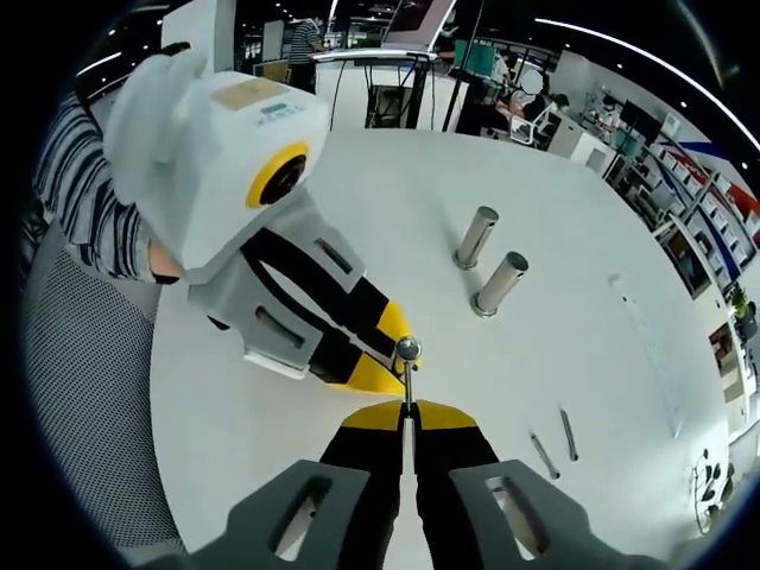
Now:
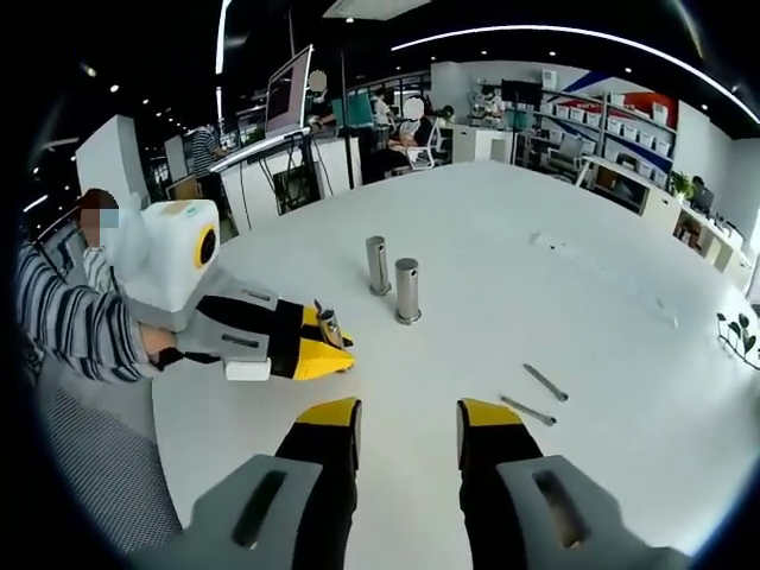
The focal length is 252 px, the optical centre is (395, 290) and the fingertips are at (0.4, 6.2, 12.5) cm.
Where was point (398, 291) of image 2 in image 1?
[491, 280]
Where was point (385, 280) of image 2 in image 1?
[475, 255]
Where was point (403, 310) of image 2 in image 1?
[482, 299]
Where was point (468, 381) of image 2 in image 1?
[510, 405]
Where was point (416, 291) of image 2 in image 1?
[508, 289]
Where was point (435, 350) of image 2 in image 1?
[496, 359]
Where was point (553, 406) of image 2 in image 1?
[564, 462]
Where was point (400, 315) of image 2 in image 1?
[477, 302]
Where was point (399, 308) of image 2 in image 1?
[479, 294]
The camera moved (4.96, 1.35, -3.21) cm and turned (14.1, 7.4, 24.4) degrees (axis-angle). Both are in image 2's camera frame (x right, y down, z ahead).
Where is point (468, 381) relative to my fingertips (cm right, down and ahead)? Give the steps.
Same point in image 1: (510, 405)
Lens distortion: too large to triangulate
Depth by eye ≈ 19.3 cm
Right of the camera ≈ 6.0 cm
Down from the camera ≈ 7.5 cm
Offset = (right, down, depth) − fingertips = (6.0, 7.5, 19.3) − (0.4, 6.2, 12.5) = (5.6, 1.3, 6.8) cm
Between the fingers? no
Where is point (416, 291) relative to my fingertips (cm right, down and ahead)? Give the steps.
Same point in image 1: (508, 289)
Lens distortion: too large to triangulate
Depth by eye ≈ 22.9 cm
Right of the camera = (x − centre x) × depth / focal length = (416 − 395) × 22.9 / 252 = 1.9 cm
Down from the camera = (y − centre y) × depth / focal length = (291 − 290) × 22.9 / 252 = 0.1 cm
Offset = (right, down, depth) − fingertips = (1.9, 0.1, 22.9) − (0.4, 6.2, 12.5) = (1.5, -6.1, 10.4) cm
Between the fingers? no
